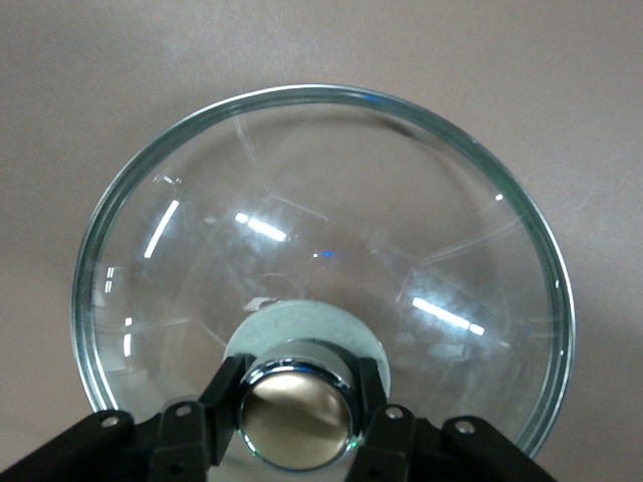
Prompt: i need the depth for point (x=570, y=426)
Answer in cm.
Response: Roughly 23.1cm.

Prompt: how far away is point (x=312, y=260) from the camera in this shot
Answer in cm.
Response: Roughly 21.3cm.

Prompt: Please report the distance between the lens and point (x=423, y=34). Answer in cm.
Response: Roughly 18.7cm.

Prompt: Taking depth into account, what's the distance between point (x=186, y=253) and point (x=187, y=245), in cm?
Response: Roughly 0.5cm.

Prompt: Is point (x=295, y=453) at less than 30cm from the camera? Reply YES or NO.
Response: YES.

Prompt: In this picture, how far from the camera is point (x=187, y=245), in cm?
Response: Roughly 21.7cm.

